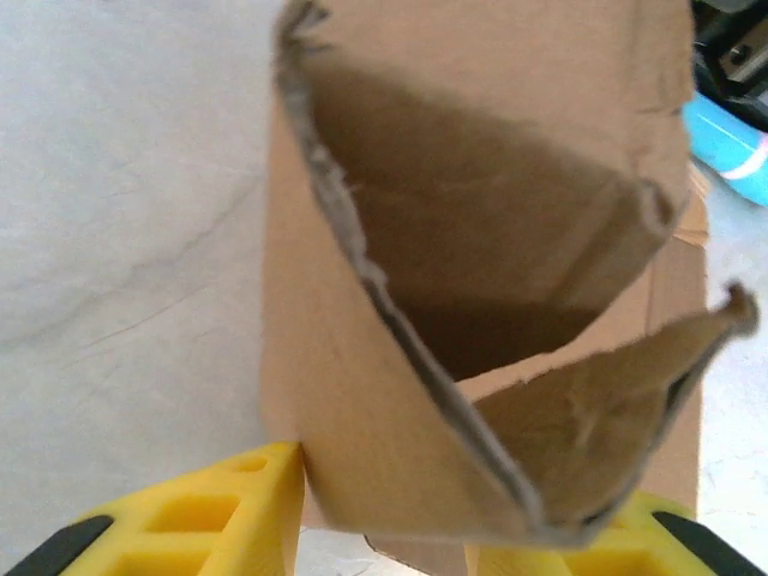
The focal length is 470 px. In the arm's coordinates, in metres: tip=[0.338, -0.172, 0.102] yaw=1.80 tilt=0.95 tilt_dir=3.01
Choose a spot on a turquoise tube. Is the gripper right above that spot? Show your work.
Turquoise tube: at (724, 141)
Where the gripper would land: (275, 479)
Offset right in the image: about 0.292 m
Offset up in the image: about 0.218 m
Image right, in the arm's axes = (cos(yaw), sin(yaw)) = (cos(1.80), sin(1.80)) = (-0.227, 0.974)
Image up, in the arm's axes = (-sin(yaw), cos(yaw)) = (-0.974, -0.227)
Move = offset right * image right + offset up * image up = 0.292 * (-0.227, 0.974) + 0.218 * (-0.974, -0.227) = (-0.279, 0.235) m
Goal = tip + move = (0.338, -0.172) + (-0.279, 0.235) = (0.059, 0.063) m
Length of the move = sqrt((-0.279)^2 + 0.235^2) = 0.365 m
Lined up (within 0.02 m)? 0.365 >= 0.02, so no
